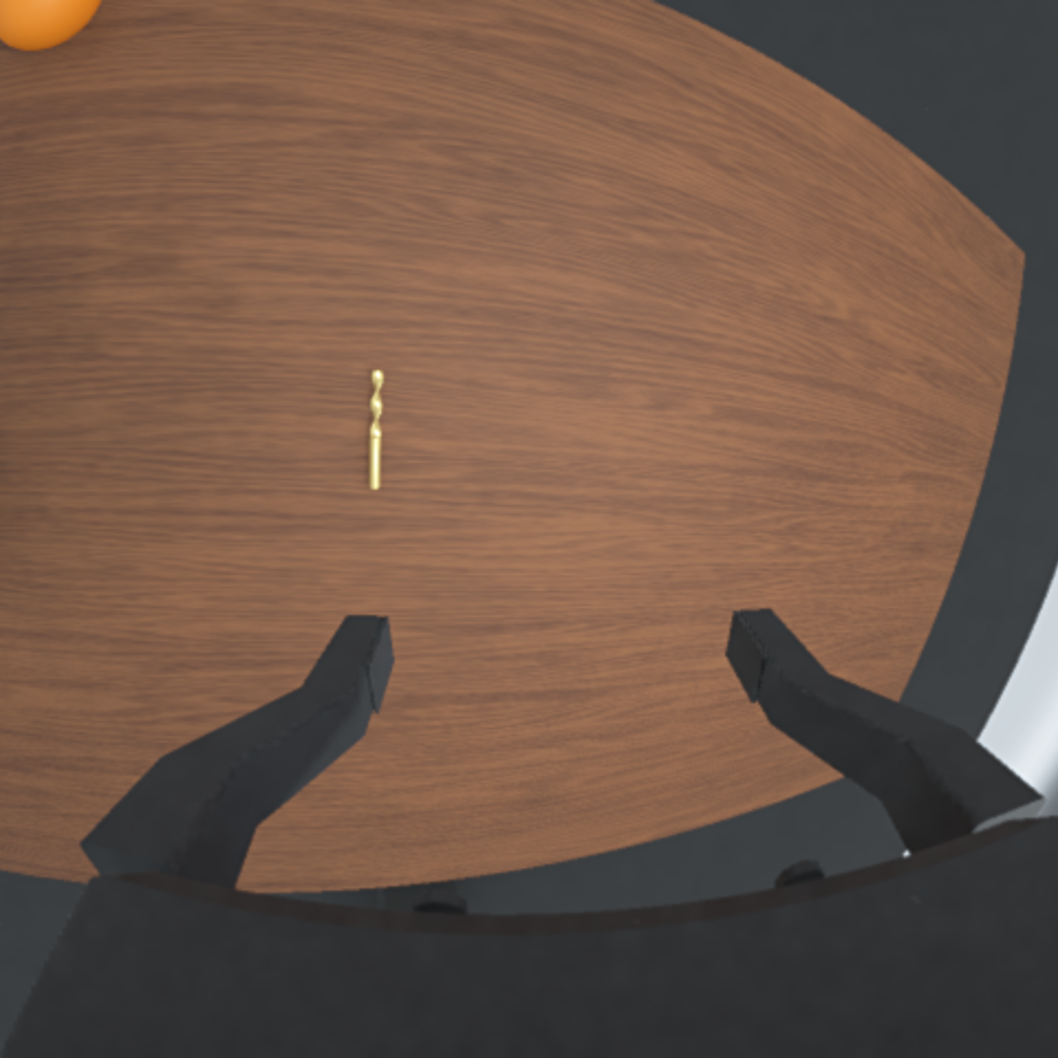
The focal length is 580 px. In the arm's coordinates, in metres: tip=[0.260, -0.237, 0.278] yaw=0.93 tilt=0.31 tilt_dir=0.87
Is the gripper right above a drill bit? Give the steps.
Drill bit: at (375, 433)
Going straight down, the gripper lands at: (407, 422)
Offset right in the image ≈ -0.019 m
Offset up in the image ≈ -0.004 m
Image right, in the arm's axes = (cos(yaw), sin(yaw)) = (cos(0.93), sin(0.93)) = (0.598, 0.802)
Image up, in the arm's axes = (-sin(yaw), cos(yaw)) = (-0.802, 0.598)
Move = offset right × image right + offset up × image up = -0.019 × (0.598, 0.802) + (-0.004) × (-0.802, 0.598) = (-0.008, -0.018) m
New position = tip + move = (0.260, -0.237) + (-0.008, -0.018) = (0.252, -0.255) m
Length of the move = √((-0.008)² + (-0.018)²) = 0.01970 m
Lined up (within 0.02 m)? 0.01970 < 0.02, so yes
